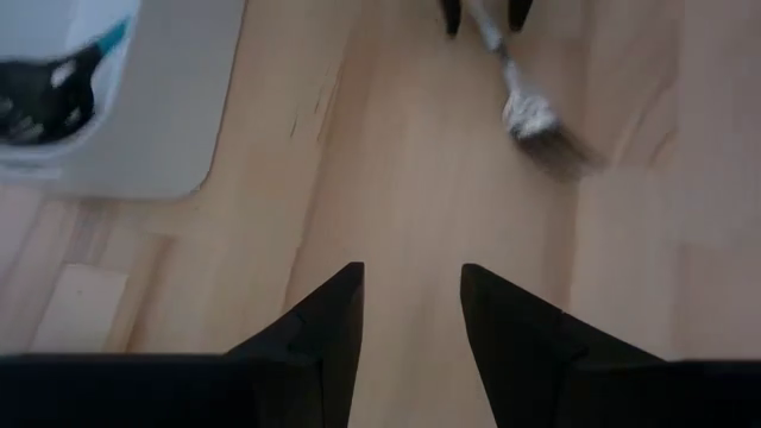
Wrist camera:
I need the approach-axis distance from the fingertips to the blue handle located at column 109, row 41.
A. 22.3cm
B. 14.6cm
B

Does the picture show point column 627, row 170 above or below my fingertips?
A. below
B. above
B

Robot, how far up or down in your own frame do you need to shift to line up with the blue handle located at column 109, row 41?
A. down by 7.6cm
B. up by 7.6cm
B

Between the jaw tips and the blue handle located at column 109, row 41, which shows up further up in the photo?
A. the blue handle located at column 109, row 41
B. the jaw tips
A

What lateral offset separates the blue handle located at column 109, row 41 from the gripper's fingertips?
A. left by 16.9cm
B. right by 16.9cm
A

